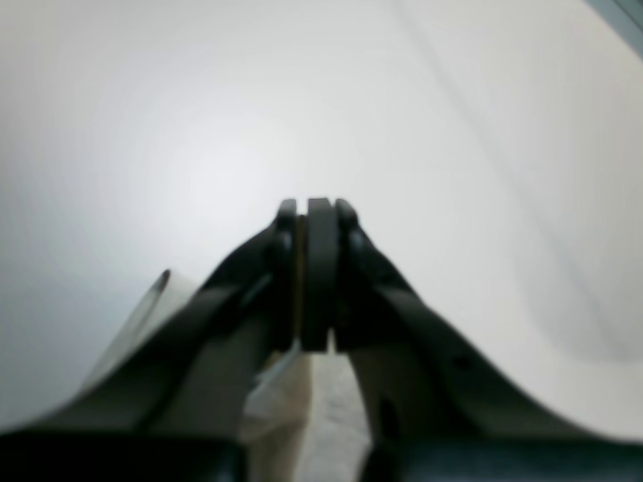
> Which object, the spot at [222, 145] or the spot at [27, 190], has more distance to the camera?
spot at [222, 145]
